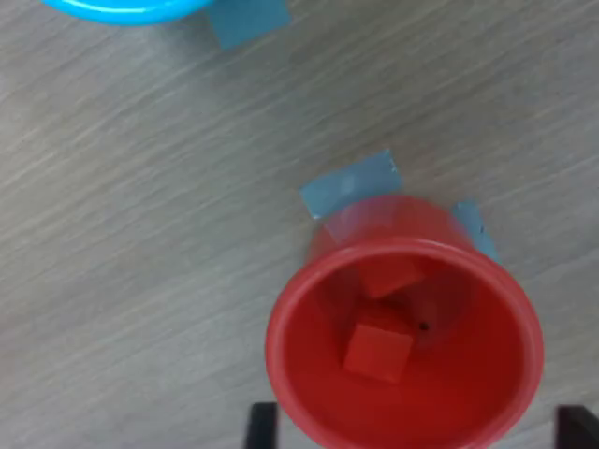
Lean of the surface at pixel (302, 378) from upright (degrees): 7
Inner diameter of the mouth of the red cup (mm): 85
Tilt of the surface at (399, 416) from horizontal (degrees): 87
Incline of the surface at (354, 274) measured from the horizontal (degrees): 6
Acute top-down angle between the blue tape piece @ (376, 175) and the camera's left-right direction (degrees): 24
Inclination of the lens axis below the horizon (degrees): 68
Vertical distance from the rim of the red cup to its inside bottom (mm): 68
